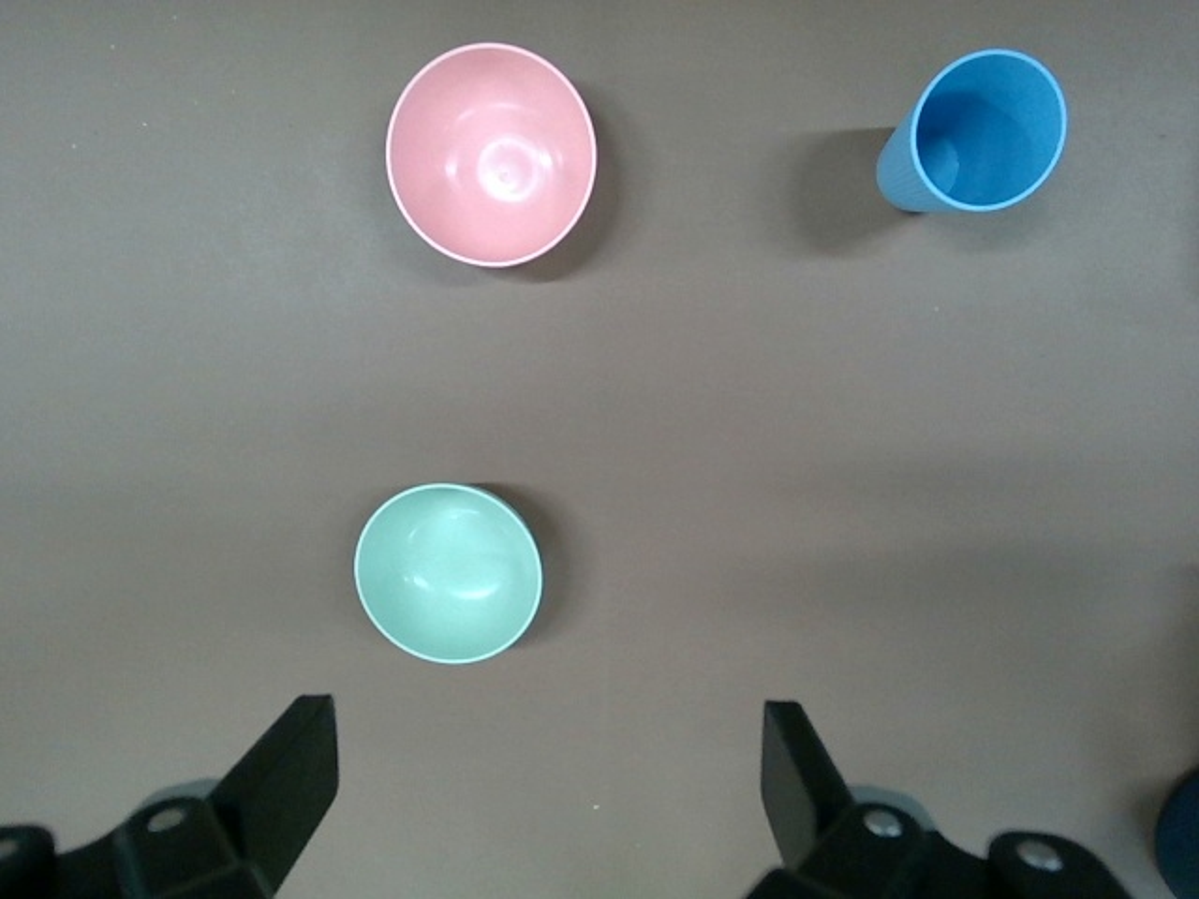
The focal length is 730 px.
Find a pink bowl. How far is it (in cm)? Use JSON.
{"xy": [489, 135], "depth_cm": 49.4}
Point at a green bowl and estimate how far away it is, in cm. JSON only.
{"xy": [446, 562], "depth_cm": 56.1}
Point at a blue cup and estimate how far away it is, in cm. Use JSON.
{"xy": [980, 141], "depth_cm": 45.9}
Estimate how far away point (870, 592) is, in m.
0.55
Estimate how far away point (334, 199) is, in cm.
52.4
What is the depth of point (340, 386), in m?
0.55
